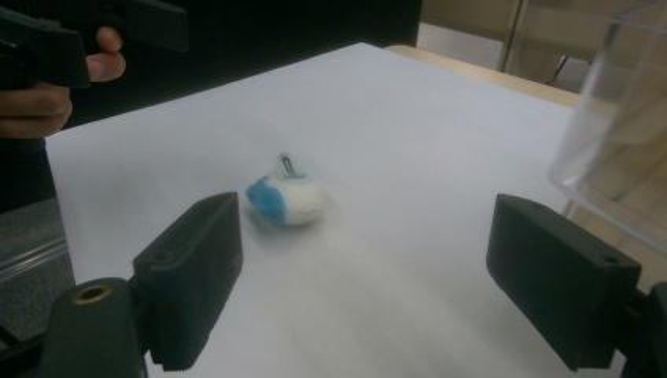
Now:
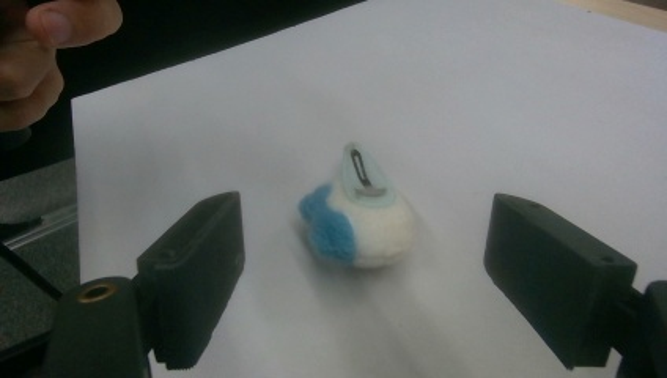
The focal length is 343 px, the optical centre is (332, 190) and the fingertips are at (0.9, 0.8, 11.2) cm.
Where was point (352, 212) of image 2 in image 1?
[282, 186]
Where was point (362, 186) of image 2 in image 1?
[289, 173]
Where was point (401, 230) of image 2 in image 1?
[315, 197]
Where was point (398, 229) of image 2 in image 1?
[313, 196]
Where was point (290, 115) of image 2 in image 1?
[237, 141]
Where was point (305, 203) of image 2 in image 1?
[251, 189]
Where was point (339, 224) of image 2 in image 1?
[273, 194]
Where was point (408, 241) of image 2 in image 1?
[320, 204]
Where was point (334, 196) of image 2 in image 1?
[270, 180]
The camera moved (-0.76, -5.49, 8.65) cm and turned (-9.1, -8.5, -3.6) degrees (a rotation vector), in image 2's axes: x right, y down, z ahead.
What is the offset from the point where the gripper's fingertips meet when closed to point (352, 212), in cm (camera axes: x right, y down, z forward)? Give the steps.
In image 1: (282, 186)
Lens distortion: small
With the camera's turn undone = (282, 186) rotated by (9.1, 8.5, 3.6) degrees = (335, 130)
Disparity in y = 130 - 212 = -82 px
Pixels from centre = 130 - 190 = -60 px
Depth = (focal length * move down - pixels from centre * move ahead) / disparity = (343 * (-5.49) - (-60) * 8.65) / (-82) = (-1883.07 - (-519)) / (-82) = -1364.07 / (-82) = 16.6 cm
Right of the camera = (x - centre x) * depth / focal length = (352 - 332) * 16.6 / 343 = 1.0 cm
Down from the camera = (y - centre y) * depth / focal length = (212 - 190) * 16.6 / 343 = 1.1 cm
Offset = (right, down, depth) - fingertips = (1.0, 1.1, 16.6) - (0.9, 0.8, 11.2) = (0.1, 0.3, 5.4) cm
Between the fingers? no
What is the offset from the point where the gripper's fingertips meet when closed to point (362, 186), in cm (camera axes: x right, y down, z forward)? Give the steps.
In image 1: (289, 173)
Lens distortion: small
With the camera's turn undone = (289, 173) rotated by (9.1, 8.5, 3.6) degrees = (343, 117)
Disparity in y = 117 - 186 = -69 px
Pixels from centre = 117 - 190 = -73 px
Depth = (focal length * move down - pixels from centre * move ahead) / disparity = (343 * (-5.49) - (-73) * 8.65) / (-69) = (-1883.07 - (-631.45)) / (-69) = -1251.62 / (-69) = 18.1 cm
Right of the camera = (x - centre x) * depth / focal length = (362 - 332) * 18.1 / 343 = 1.6 cm
Down from the camera = (y - centre y) * depth / focal length = (186 - 190) * 18.1 / 343 = -0.2 cm
Offset = (right, down, depth) - fingertips = (1.6, -0.2, 18.1) - (0.9, 0.8, 11.2) = (0.7, -1.0, 6.9) cm
Between the fingers? no
